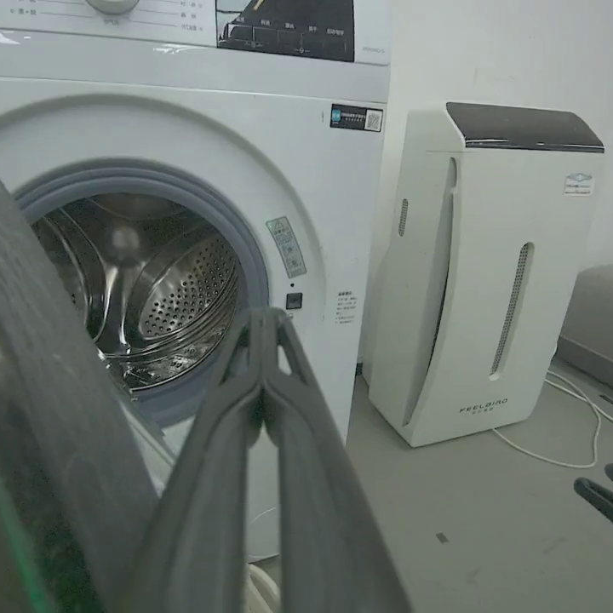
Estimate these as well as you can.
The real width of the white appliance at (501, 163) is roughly 41.8 centimetres.
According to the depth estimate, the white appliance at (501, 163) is 72.5 centimetres from the camera.
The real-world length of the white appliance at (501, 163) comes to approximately 74.3 centimetres.
